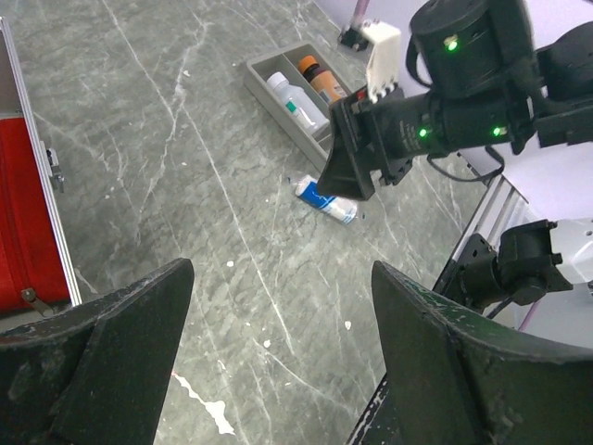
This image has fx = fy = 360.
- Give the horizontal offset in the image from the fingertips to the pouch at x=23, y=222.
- left: 23.0 cm
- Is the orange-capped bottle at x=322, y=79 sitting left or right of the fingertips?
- right
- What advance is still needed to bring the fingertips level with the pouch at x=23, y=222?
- about 11.0 cm
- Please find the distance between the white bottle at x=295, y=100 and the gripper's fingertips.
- about 38.9 cm
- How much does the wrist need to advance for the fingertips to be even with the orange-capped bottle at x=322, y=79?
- about 42.5 cm
